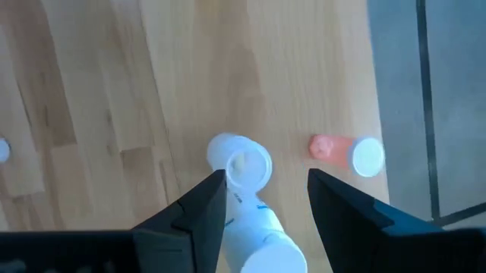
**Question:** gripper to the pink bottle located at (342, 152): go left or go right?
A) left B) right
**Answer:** B)

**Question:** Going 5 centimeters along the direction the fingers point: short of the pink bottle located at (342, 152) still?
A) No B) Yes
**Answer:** B)

